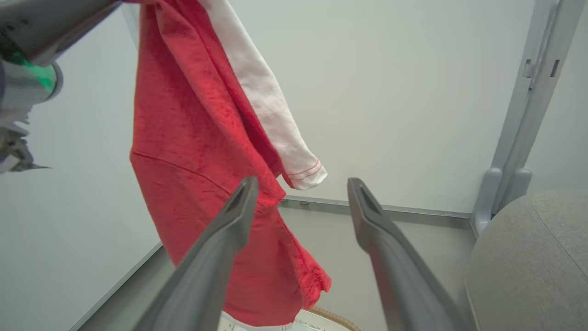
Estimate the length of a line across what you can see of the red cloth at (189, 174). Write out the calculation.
True size ≈ 9.9 cm
Endpoints: (143, 194), (269, 141)
Apparent size = √((269 − 143)² + (194 − 141)²) = 137 px
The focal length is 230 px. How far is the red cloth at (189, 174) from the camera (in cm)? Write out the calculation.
Depth = focal length × true size ÷ apparent size = 230 × 9.9 ÷ 137 = 16.6 cm
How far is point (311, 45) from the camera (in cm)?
58.9
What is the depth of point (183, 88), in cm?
14.0
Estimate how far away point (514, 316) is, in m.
0.286
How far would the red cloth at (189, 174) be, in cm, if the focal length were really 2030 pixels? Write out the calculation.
Depth = focal length × true size ÷ apparent size = 2030 × 9.9 ÷ 137 = 146.7 cm
